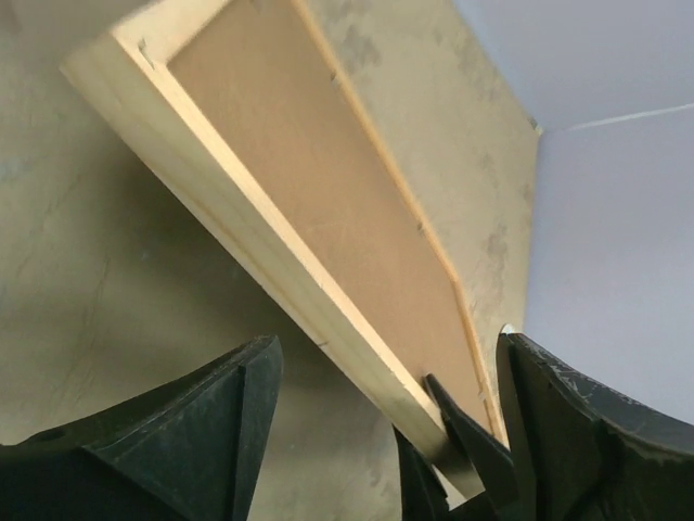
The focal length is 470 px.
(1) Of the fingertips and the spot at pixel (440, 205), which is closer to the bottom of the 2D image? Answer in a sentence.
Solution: The fingertips are nearer the bottom of the 2D image than the spot at pixel (440, 205).
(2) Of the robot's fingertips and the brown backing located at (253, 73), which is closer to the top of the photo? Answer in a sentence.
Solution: The brown backing located at (253, 73) is closer to the top edge than the robot's fingertips.
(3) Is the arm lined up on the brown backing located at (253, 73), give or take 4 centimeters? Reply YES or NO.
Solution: NO.
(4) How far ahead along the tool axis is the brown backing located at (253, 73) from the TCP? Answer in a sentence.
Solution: The approach-axis offset between the TCP and the brown backing located at (253, 73) is 6.9 inches.
